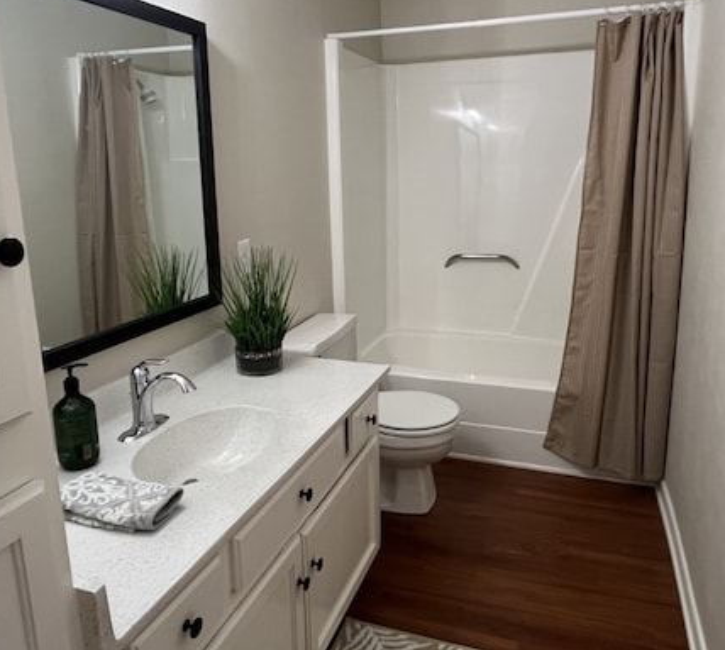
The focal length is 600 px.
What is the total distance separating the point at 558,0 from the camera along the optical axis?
2.81 meters

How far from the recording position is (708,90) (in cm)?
190

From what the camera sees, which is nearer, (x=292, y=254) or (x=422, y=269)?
(x=292, y=254)

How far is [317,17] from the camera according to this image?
2.48m

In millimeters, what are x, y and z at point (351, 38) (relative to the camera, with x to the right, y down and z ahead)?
(-47, -1290, 2623)

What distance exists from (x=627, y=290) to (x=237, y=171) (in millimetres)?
1633

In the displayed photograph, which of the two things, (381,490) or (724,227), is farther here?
(381,490)

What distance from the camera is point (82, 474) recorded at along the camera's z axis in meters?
1.36

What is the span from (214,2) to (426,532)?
6.59ft

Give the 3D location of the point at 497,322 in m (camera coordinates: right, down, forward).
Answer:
(0.77, -0.02, 3.42)

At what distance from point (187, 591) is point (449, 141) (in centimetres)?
277

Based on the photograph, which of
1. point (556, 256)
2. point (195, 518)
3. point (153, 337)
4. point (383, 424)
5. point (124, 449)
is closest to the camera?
point (195, 518)

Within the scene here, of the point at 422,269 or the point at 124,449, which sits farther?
the point at 422,269

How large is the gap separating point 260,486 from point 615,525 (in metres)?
1.68

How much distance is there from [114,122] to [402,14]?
2.11 m

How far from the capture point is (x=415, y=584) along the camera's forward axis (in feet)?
6.87

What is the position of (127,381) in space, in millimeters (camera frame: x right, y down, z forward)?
(-622, 147, 1645)

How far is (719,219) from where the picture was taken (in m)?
1.67

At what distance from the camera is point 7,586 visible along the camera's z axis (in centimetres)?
69

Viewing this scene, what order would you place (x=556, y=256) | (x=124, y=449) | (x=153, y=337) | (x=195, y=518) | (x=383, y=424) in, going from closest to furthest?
(x=195, y=518), (x=124, y=449), (x=153, y=337), (x=383, y=424), (x=556, y=256)

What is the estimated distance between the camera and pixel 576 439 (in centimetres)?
264

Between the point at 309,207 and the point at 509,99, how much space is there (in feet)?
4.38

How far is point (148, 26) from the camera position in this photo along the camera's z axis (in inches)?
62.5
